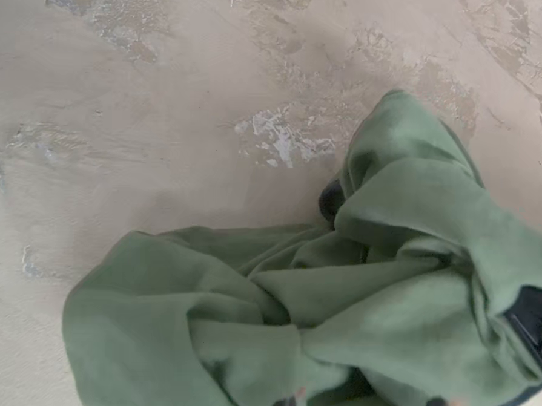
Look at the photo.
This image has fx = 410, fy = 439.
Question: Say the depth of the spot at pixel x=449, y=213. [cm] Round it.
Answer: 13 centimetres

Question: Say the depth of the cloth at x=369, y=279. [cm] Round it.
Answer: 15 centimetres

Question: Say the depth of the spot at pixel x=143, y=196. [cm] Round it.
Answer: 29 centimetres

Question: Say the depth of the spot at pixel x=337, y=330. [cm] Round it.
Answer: 14 centimetres

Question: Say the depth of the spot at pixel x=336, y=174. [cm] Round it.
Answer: 32 centimetres

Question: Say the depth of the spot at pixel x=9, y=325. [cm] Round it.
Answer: 27 centimetres

